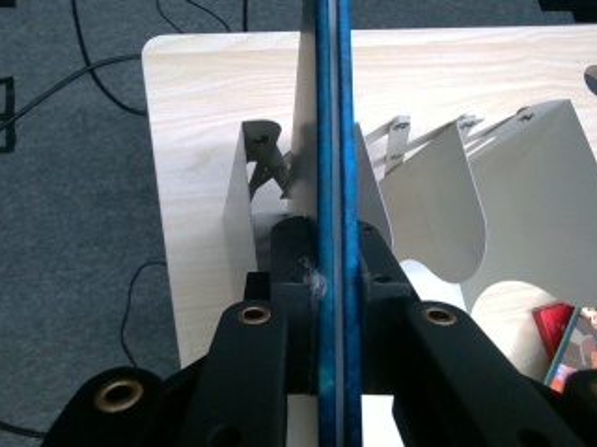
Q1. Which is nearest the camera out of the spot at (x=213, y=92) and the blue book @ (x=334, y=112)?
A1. The blue book @ (x=334, y=112) is the nearer one.

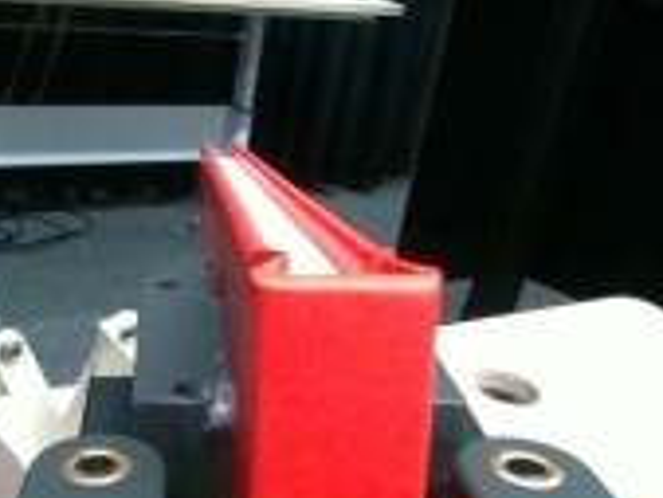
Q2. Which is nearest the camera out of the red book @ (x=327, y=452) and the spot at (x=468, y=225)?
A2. The red book @ (x=327, y=452) is the nearer one.

